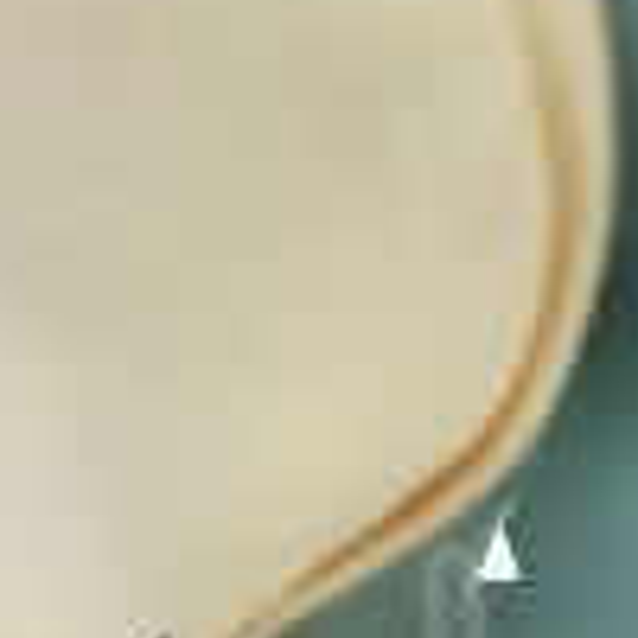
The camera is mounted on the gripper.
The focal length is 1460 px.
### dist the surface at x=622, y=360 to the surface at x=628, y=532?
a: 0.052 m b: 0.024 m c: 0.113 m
b

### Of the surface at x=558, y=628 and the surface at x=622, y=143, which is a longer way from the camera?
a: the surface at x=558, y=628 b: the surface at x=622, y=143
a

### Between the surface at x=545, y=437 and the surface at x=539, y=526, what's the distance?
0.014 m

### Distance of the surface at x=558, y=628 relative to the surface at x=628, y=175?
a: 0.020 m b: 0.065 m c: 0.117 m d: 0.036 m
b

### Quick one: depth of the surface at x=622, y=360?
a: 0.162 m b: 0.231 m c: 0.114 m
a

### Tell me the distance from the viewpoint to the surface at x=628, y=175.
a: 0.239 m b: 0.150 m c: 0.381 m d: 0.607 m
b

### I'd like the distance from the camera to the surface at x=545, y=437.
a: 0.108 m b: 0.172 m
b

